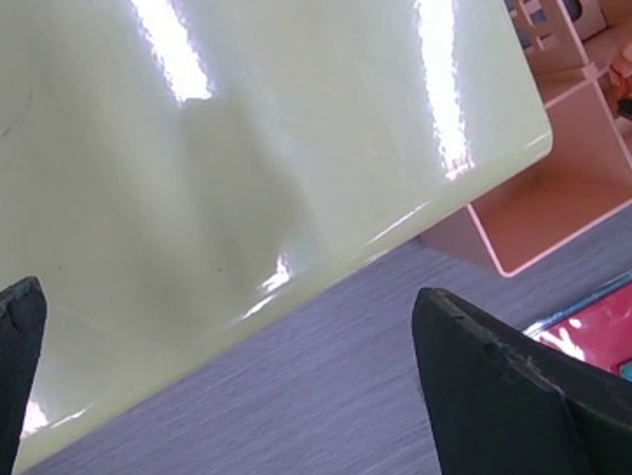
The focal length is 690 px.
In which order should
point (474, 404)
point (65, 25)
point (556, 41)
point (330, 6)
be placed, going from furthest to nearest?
1. point (556, 41)
2. point (330, 6)
3. point (65, 25)
4. point (474, 404)

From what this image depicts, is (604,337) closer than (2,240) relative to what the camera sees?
No

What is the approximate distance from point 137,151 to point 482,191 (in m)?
0.108

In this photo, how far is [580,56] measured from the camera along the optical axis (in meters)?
0.327

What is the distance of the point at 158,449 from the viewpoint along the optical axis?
0.387 metres

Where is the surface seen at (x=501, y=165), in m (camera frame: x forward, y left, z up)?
(0.220, -0.058, 0.023)

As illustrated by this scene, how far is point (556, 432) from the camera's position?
9.1cm

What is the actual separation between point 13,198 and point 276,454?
276mm

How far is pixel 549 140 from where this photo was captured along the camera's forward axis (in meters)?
0.224

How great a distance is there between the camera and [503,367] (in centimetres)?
10.6

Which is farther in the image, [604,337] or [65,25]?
[604,337]

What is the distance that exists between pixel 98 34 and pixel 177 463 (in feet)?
0.940

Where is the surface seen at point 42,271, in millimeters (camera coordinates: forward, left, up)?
(180, 74, -9)

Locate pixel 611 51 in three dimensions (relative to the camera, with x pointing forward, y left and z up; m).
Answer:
(0.372, -0.156, 0.099)

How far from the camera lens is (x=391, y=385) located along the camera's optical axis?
41.9 centimetres

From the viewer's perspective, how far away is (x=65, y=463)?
1.228 feet

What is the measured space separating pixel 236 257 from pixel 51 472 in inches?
9.80

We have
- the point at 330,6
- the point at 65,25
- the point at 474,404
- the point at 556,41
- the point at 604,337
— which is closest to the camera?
the point at 474,404

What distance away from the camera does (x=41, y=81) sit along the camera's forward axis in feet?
0.555

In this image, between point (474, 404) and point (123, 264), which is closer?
point (474, 404)

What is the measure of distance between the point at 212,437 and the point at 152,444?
0.111 feet

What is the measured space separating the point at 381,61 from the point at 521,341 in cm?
10.9

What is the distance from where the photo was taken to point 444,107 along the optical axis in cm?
20.8
